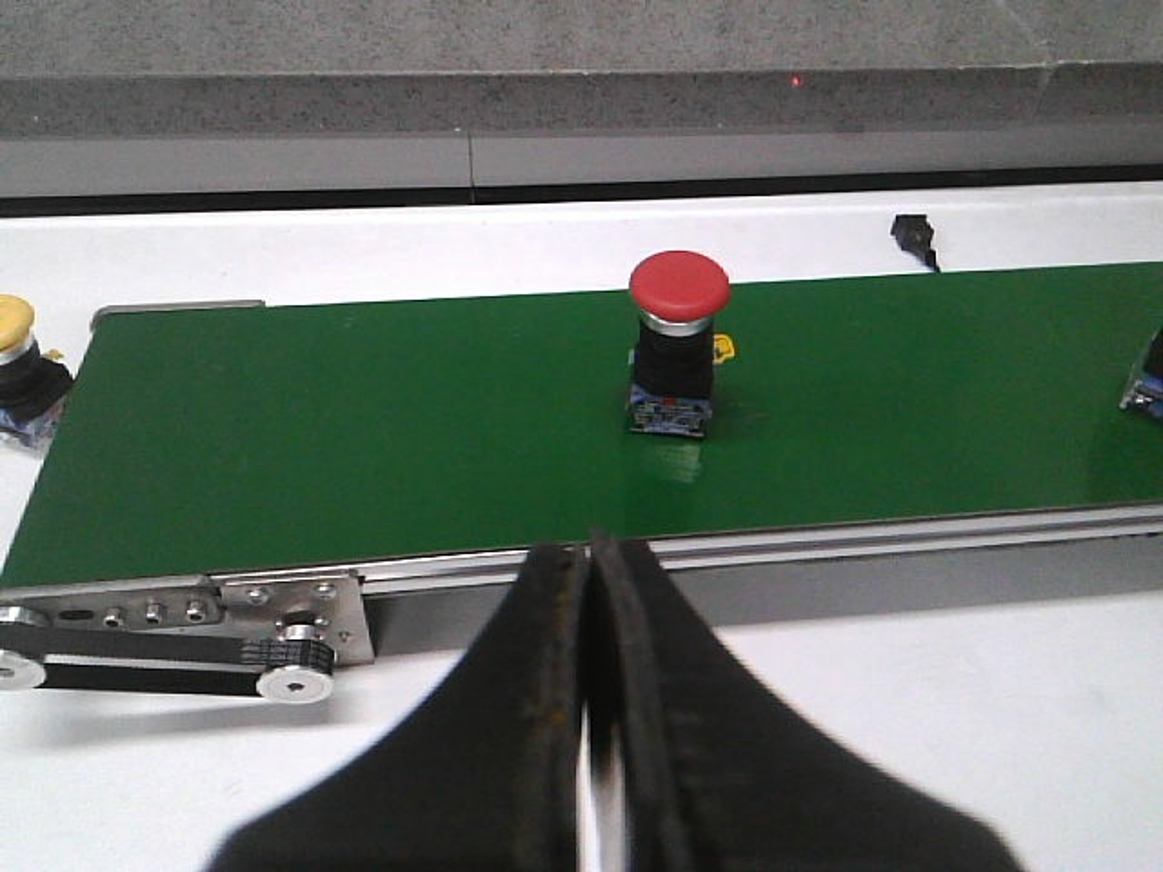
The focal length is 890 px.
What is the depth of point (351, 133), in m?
0.559
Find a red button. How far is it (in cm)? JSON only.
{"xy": [680, 286], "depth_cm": 33.3}
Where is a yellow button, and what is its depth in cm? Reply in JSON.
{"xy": [19, 317], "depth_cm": 41.1}
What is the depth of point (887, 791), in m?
0.064
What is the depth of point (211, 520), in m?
0.342
